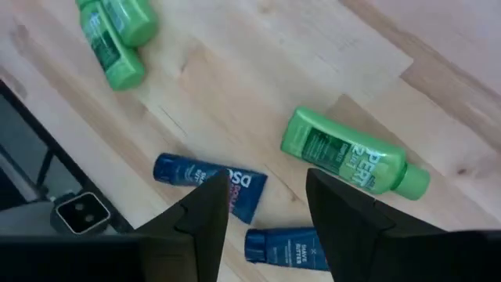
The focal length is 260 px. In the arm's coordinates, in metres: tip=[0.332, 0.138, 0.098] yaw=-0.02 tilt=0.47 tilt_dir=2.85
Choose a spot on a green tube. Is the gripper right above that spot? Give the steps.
Green tube: pixel (362, 160)
Where the gripper would land: (313, 143)
Gap right in the image: about 0.031 m
Gap up in the image: about -0.008 m
Image right, in the arm's axes = (cos(yaw), sin(yaw)) = (cos(-0.02), sin(-0.02)) = (1.000, -0.020)
Image up, in the arm's axes = (-sin(yaw), cos(yaw)) = (0.020, 1.000)
Move = gap right * image right + gap up * image up = 0.031 * (1.000, -0.020) + (-0.008) * (0.020, 1.000) = (0.031, -0.009) m
Goal = tip + move = (0.332, 0.138) + (0.031, -0.009) = (0.363, 0.129) m
Length of the move = sqrt(0.031^2 + (-0.009)^2) = 0.032 m
Lined up (within 0.02 m)? 0.032 >= 0.02, so no
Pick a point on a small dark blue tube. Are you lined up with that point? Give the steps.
Small dark blue tube: pixel (282, 247)
Where the gripper would land: (313, 143)
Gap right in the image: about -0.021 m
Gap up in the image: about -0.092 m
Image right, in the arm's axes = (cos(yaw), sin(yaw)) = (cos(-0.02), sin(-0.02)) = (1.000, -0.020)
Image up, in the arm's axes = (-sin(yaw), cos(yaw)) = (0.020, 1.000)
Move = gap right * image right + gap up * image up = -0.021 * (1.000, -0.020) + (-0.092) * (0.020, 1.000) = (-0.023, -0.092) m
Goal = tip + move = (0.332, 0.138) + (-0.023, -0.092) = (0.309, 0.046) m
Length of the move = sqrt((-0.023)^2 + (-0.092)^2) = 0.095 m
Lined up (within 0.02 m)? 0.095 >= 0.02, so no
